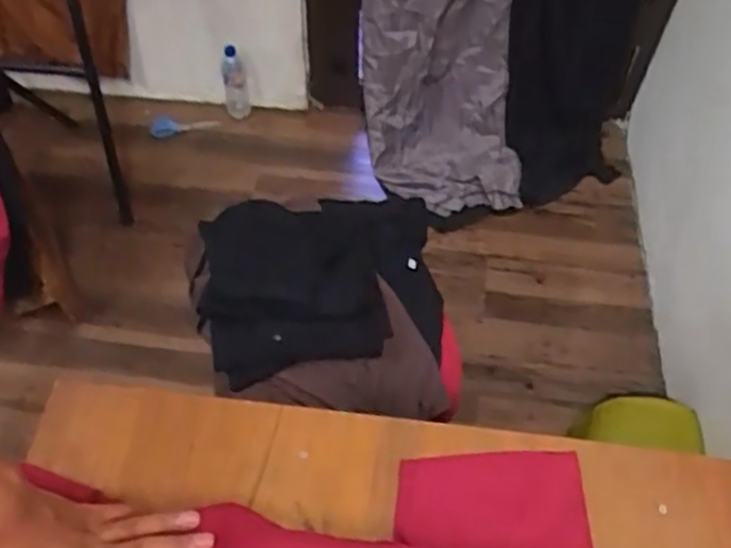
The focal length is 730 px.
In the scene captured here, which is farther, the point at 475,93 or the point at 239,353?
the point at 475,93

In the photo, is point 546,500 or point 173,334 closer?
point 546,500

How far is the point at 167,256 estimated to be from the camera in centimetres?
182.7

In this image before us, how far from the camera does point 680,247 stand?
182.8 cm

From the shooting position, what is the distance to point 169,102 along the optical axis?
6.844ft

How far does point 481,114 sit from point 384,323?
1138mm

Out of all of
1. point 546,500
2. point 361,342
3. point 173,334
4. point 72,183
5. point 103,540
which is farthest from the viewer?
point 72,183

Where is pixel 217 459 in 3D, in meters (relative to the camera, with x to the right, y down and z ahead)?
(-0.146, 0.182, 0.711)

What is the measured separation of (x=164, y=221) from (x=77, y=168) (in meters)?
0.39

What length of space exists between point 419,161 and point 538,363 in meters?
0.63

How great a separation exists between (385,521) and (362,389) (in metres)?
0.33

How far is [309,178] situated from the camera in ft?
6.74

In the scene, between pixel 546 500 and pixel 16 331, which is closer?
pixel 546 500

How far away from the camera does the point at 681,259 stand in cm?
181.1

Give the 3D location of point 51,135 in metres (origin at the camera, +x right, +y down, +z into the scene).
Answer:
(-0.874, -0.386, 2.006)

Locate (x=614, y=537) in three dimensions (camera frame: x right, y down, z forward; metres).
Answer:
(0.232, 0.247, 0.696)

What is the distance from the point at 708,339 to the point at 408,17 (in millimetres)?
1027

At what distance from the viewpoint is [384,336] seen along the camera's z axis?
3.305 ft

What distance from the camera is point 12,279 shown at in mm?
1573

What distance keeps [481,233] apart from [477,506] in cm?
128.5

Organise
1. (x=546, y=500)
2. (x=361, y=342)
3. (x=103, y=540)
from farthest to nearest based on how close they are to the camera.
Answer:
(x=361, y=342) → (x=546, y=500) → (x=103, y=540)

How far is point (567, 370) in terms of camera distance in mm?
1682

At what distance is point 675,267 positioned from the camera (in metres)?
1.81
